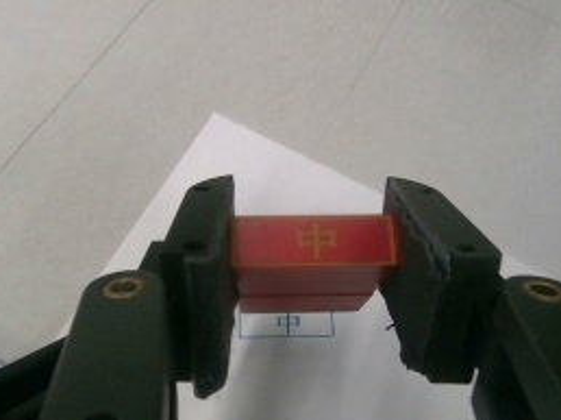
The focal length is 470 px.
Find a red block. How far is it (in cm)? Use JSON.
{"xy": [312, 262], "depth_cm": 8.2}
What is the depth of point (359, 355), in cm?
14.8
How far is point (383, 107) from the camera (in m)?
0.182
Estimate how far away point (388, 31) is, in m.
0.197
